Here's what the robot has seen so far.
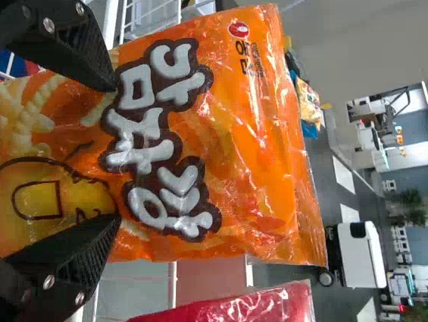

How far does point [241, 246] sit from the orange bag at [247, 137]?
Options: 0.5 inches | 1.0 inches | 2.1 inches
2.1 inches
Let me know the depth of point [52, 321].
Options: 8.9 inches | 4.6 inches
4.6 inches
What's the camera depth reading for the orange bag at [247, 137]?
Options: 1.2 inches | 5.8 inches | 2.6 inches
5.8 inches
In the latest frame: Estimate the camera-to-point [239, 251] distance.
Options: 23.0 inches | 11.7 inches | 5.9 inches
5.9 inches
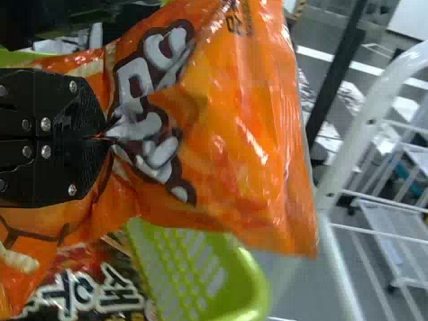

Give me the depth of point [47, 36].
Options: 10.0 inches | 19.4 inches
10.0 inches
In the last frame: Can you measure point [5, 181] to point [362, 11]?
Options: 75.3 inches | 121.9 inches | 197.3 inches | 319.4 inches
75.3 inches
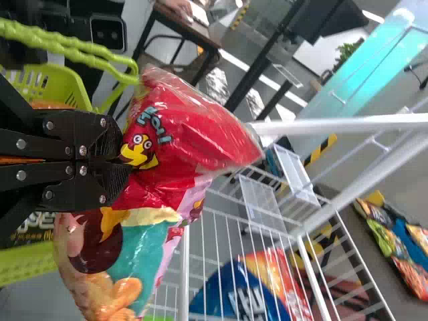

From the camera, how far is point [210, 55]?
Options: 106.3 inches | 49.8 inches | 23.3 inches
49.8 inches
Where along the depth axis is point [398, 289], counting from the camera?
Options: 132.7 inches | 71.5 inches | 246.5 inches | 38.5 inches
38.5 inches
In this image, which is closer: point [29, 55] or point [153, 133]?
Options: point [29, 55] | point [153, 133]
point [153, 133]
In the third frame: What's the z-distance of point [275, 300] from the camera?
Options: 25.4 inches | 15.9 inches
15.9 inches
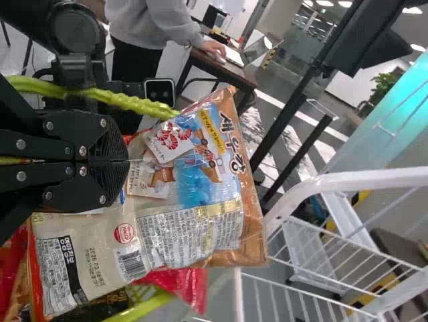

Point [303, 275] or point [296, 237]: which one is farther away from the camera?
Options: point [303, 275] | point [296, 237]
point [296, 237]
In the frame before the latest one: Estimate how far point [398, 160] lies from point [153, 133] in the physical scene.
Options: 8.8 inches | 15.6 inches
15.6 inches
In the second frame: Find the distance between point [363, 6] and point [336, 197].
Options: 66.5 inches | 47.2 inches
66.5 inches
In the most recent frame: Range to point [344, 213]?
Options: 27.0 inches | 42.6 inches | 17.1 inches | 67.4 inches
67.4 inches
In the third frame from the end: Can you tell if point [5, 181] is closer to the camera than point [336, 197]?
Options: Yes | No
Yes
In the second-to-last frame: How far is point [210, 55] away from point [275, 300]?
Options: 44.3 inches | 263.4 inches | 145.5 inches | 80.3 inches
44.3 inches
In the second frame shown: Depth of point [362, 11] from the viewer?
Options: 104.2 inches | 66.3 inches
66.3 inches
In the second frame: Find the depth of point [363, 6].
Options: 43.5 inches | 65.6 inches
65.6 inches
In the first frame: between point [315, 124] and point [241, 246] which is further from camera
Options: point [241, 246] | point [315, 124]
point [315, 124]
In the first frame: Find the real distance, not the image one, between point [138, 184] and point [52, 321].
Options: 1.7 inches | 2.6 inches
2.6 inches
